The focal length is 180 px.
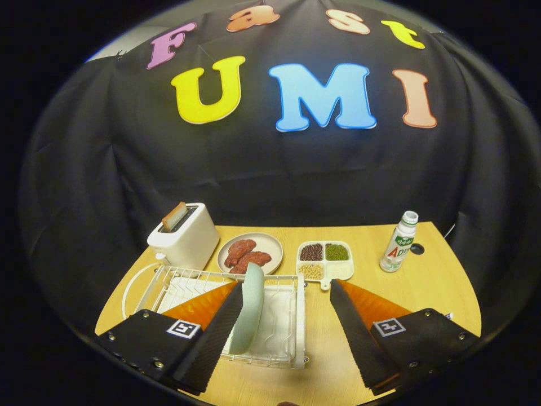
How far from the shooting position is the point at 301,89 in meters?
0.503

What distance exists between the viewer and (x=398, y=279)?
36.1cm

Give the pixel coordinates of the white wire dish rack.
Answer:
(284, 316)

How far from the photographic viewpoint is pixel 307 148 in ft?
1.994

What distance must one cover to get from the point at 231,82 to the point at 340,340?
0.903m

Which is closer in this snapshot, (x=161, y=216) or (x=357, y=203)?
(x=357, y=203)

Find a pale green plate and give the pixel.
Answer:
(252, 307)

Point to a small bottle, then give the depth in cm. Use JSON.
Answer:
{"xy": [398, 242], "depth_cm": 34.0}

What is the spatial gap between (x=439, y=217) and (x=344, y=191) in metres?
0.561

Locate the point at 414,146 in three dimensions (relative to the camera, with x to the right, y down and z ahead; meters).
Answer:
(0.539, -0.260, 0.514)

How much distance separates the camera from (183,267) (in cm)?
42.9

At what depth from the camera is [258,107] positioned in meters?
0.557

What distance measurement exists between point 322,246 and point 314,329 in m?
0.290

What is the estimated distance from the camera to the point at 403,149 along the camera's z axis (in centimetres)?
53.4

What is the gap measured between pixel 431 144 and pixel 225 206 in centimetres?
91.5

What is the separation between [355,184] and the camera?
64.1 cm

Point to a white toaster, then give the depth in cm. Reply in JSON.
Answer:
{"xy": [185, 237], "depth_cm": 44.2}

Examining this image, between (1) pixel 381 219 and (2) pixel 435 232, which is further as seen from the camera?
(1) pixel 381 219

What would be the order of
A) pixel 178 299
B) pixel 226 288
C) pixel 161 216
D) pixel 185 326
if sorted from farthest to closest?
pixel 161 216, pixel 178 299, pixel 226 288, pixel 185 326

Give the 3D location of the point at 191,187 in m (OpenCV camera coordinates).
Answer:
(-0.339, -0.078, 0.743)

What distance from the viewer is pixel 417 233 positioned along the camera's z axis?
1.638ft
